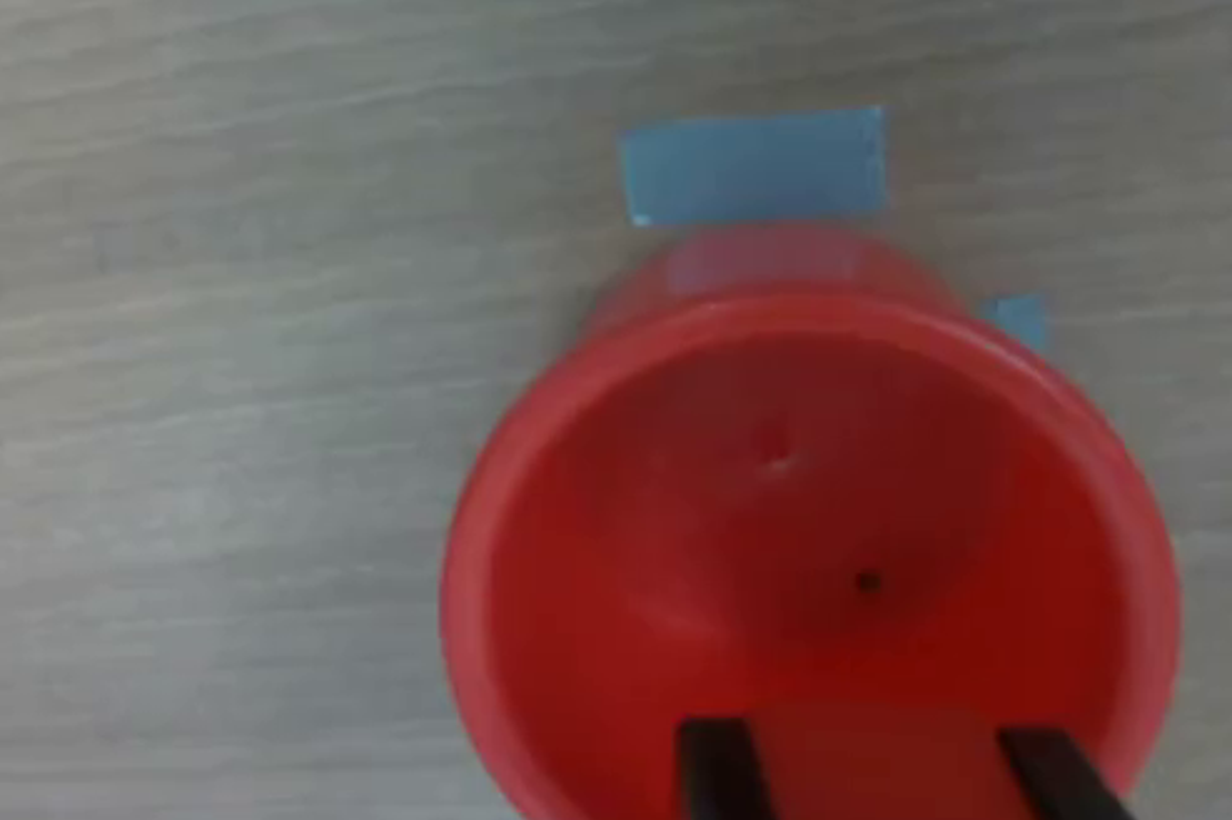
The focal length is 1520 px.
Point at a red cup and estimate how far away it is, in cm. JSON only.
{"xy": [809, 564], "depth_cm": 27.0}
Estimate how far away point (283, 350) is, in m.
0.28
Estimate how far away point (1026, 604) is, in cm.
23.6
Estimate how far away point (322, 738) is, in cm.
29.9
